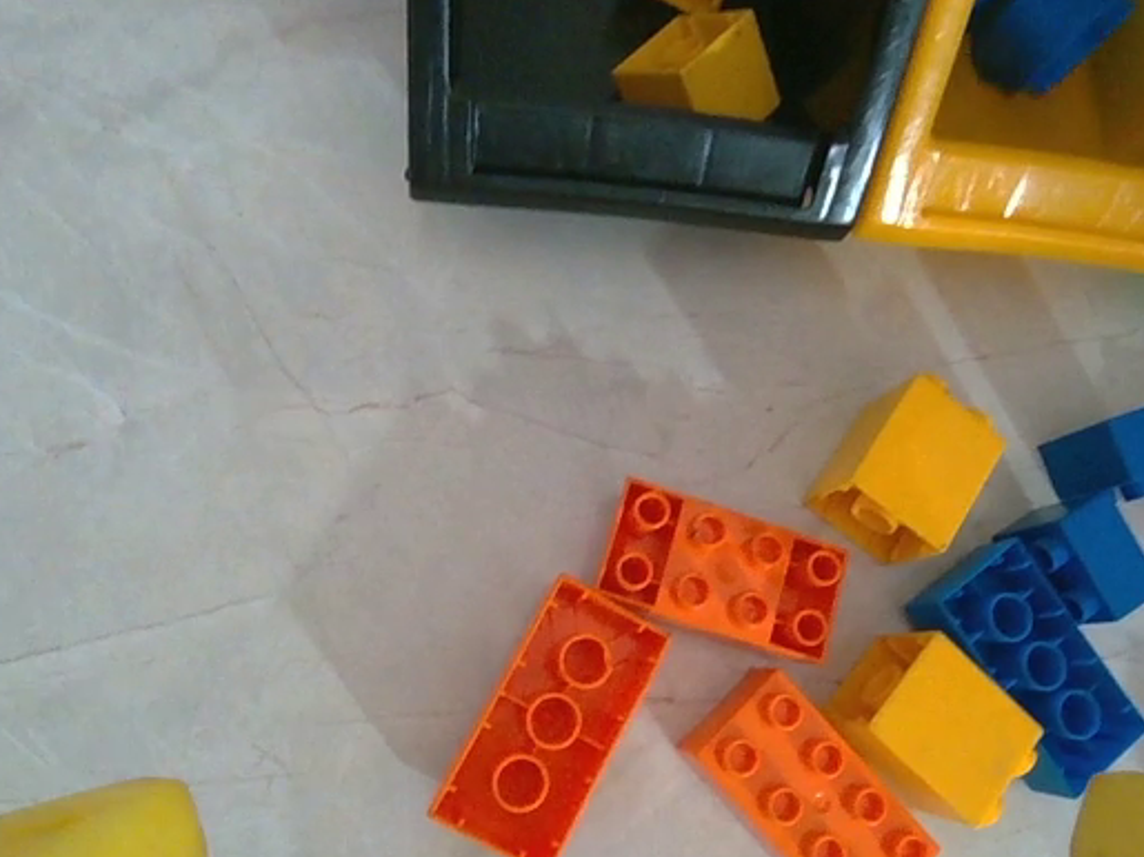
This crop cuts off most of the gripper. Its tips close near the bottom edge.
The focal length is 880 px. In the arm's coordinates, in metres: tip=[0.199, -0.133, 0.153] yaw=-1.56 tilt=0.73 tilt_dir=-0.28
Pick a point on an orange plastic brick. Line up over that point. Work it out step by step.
Orange plastic brick: pixel (516, 791)
Spot straight below the gripper: (511, 759)
Error right in the picture ≈ 0.002 m
Error up in the picture ≈ -0.007 m
Picture right, in the arm's axes = (cos(yaw), sin(yaw)) = (cos(-1.56), sin(-1.56)) = (0.011, -1.000)
Picture up, in the arm's axes = (-sin(yaw), cos(yaw)) = (1.000, 0.011)
Move = error right * picture right + error up * picture up = 0.002 * (0.011, -1.000) + (-0.007) * (1.000, 0.011) = (-0.007, -0.002) m
Goal = tip + move = (0.199, -0.133) + (-0.007, -0.002) = (0.192, -0.135) m
Length of the move = sqrt((-0.007)^2 + (-0.002)^2) = 0.007 m
Lined up already (within 0.02 m)? 0.007 < 0.02, so yes
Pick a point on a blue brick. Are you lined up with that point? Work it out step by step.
Blue brick: pixel (994, 602)
Spot straight below the gripper: (511, 759)
Error right in the picture ≈ 0.129 m
Error up in the picture ≈ 0.038 m
Picture right, in the arm's axes = (cos(yaw), sin(yaw)) = (cos(-1.56), sin(-1.56)) = (0.011, -1.000)
Picture up, in the arm's axes = (-sin(yaw), cos(yaw)) = (1.000, 0.011)
Move = error right * picture right + error up * picture up = 0.129 * (0.011, -1.000) + 0.038 * (1.000, 0.011) = (0.039, -0.129) m
Goal = tip + move = (0.199, -0.133) + (0.039, -0.129) = (0.238, -0.262) m
Length of the move = sqrt(0.039^2 + (-0.129)^2) = 0.135 m
Lined up (within 0.02 m)? 0.135 >= 0.02, so no
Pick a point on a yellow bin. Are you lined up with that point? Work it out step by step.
Yellow bin: pixel (1102, 189)
Spot straight below the gripper: (511, 759)
Error right in the picture ≈ 0.161 m
Error up in the picture ≈ 0.152 m
Picture right, in the arm's axes = (cos(yaw), sin(yaw)) = (cos(-1.56), sin(-1.56)) = (0.011, -1.000)
Picture up, in the arm's axes = (-sin(yaw), cos(yaw)) = (1.000, 0.011)
Move = error right * picture right + error up * picture up = 0.161 * (0.011, -1.000) + 0.152 * (1.000, 0.011) = (0.154, -0.159) m
Goal = tip + move = (0.199, -0.133) + (0.154, -0.159) = (0.353, -0.292) m
Length of the move = sqrt(0.154^2 + (-0.159)^2) = 0.221 m
Lined up (within 0.02 m)? 0.221 >= 0.02, so no
